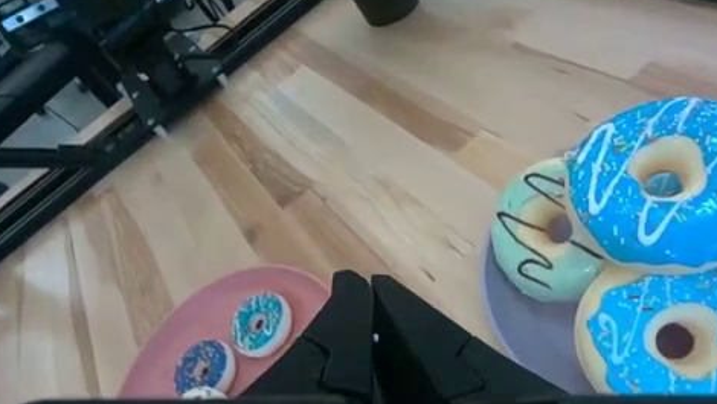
From the camera's viewpoint, the closer of the purple plate at pixel (537, 340) and the piled donuts at pixel (665, 180) is the piled donuts.
Of the spot at pixel (675, 127) and the spot at pixel (675, 52), the shallower in depth is the spot at pixel (675, 127).
Measured from the camera, the spot at pixel (458, 262) is 35.1 centimeters away.
Straight-line distance, the piled donuts at pixel (665, 180) to the purple plate at pixel (537, 340): 10.8 centimeters.
Along the camera's viewing axis, the spot at pixel (87, 101) is 93.6 centimeters out.
The spot at pixel (415, 99) sits 47.7 centimeters from the camera.
